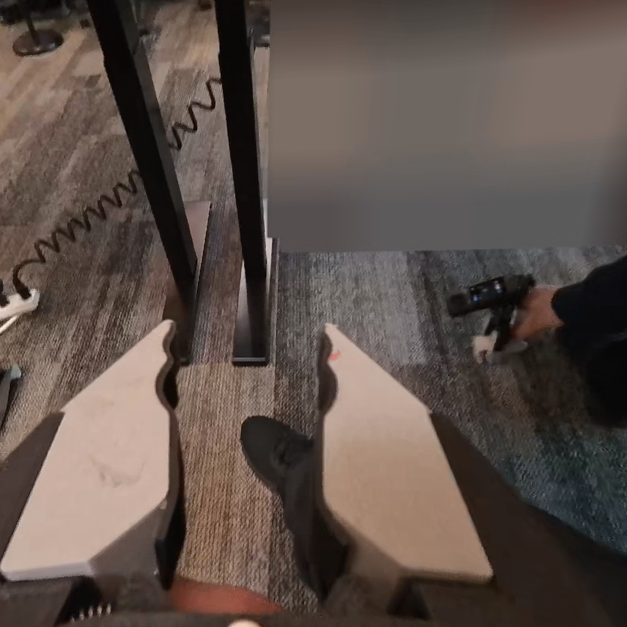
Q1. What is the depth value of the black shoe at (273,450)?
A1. 723 mm

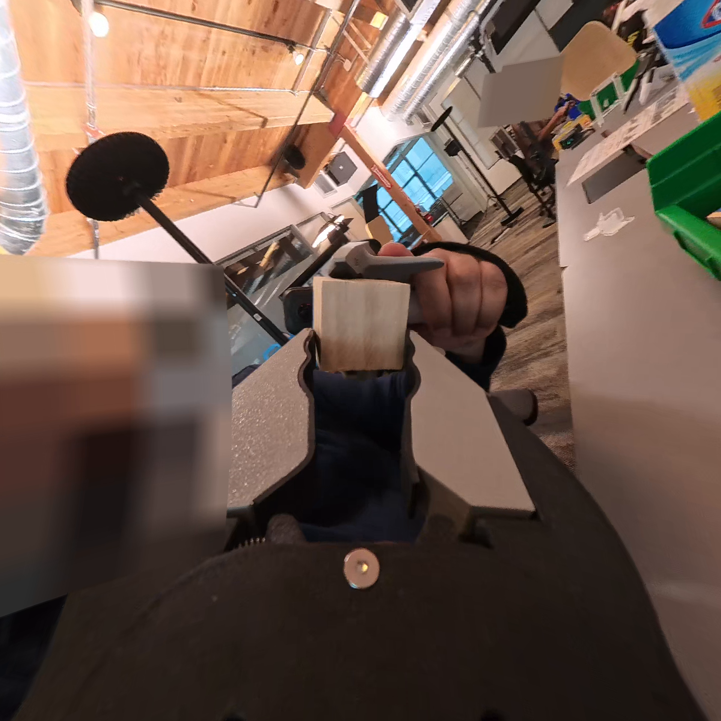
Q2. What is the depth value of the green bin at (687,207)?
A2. 308 mm

